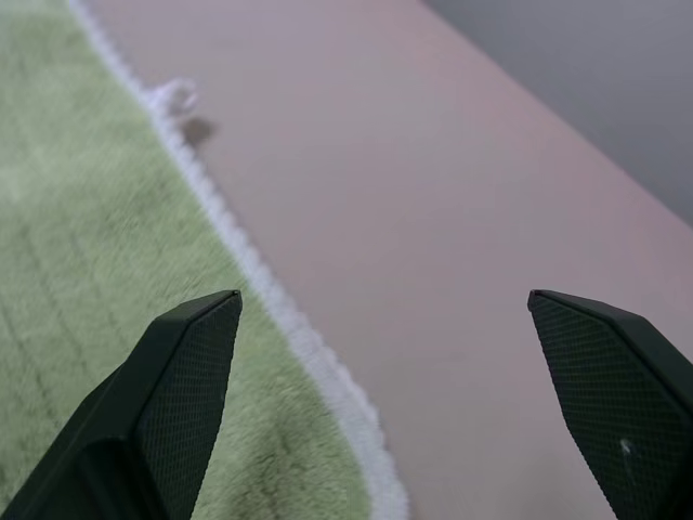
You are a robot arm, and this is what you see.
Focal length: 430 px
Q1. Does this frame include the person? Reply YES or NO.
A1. NO

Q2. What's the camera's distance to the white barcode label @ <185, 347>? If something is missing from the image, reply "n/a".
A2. n/a

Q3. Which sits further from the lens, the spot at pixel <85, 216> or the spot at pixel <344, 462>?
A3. It's the spot at pixel <85, 216>.

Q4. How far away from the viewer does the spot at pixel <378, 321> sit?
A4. Maybe 17.9 cm.

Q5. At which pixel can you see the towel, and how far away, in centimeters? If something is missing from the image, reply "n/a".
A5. <99, 282>, 14.5 cm

